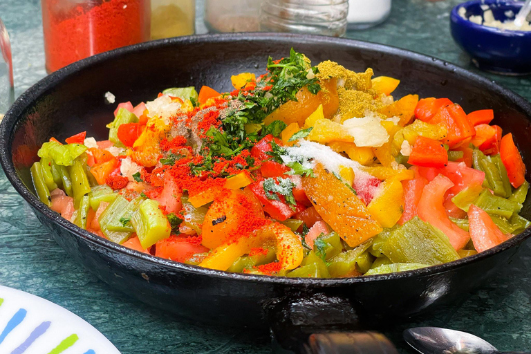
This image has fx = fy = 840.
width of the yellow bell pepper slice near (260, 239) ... 0.022 metres.
